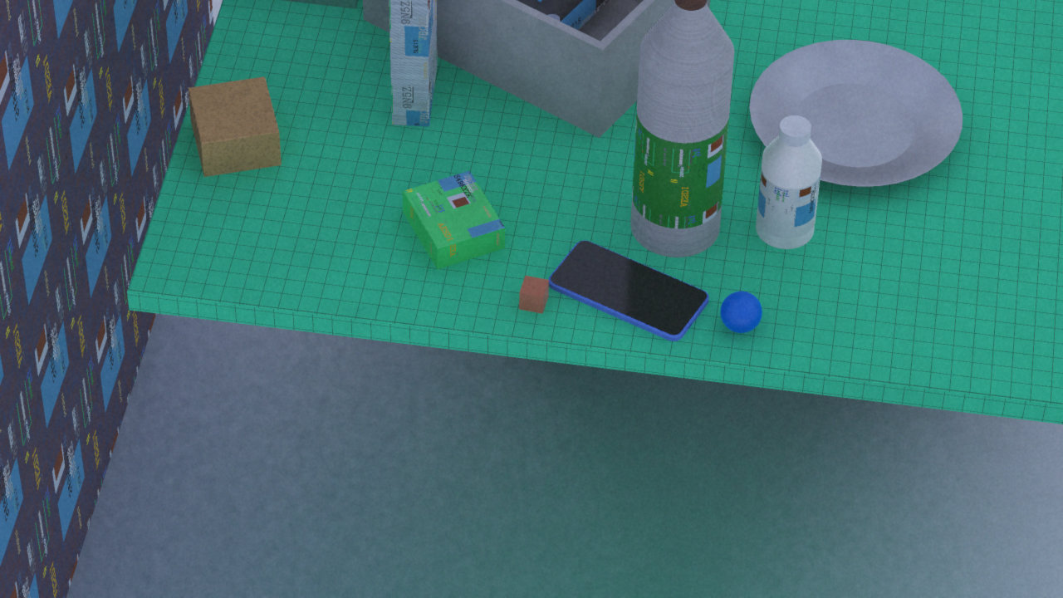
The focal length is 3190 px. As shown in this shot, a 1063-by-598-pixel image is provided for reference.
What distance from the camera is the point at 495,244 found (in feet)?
10.169

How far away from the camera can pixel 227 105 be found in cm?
317.4

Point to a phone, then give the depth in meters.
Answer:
[629,290], 3.063 meters

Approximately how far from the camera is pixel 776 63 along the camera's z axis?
128.53 inches

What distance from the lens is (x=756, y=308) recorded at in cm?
301.6

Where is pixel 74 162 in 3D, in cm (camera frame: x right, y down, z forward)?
(-51.6, -15.4, 359.5)

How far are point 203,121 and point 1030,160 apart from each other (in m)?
0.829

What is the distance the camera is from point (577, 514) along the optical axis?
3916mm

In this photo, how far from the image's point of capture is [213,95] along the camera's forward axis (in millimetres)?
3183

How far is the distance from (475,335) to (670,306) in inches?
7.44

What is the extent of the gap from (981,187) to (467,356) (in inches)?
42.22

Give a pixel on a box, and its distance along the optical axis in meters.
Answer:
[453,219], 3.094 meters

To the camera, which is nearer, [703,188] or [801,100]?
[703,188]

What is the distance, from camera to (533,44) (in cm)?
319.0

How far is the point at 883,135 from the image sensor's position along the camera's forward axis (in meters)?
3.221

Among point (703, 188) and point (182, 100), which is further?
point (182, 100)

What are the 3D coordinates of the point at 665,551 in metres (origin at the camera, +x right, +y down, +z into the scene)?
(0.163, 0.307, 3.879)

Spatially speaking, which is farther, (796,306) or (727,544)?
(727,544)

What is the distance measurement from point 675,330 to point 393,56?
40.6 cm
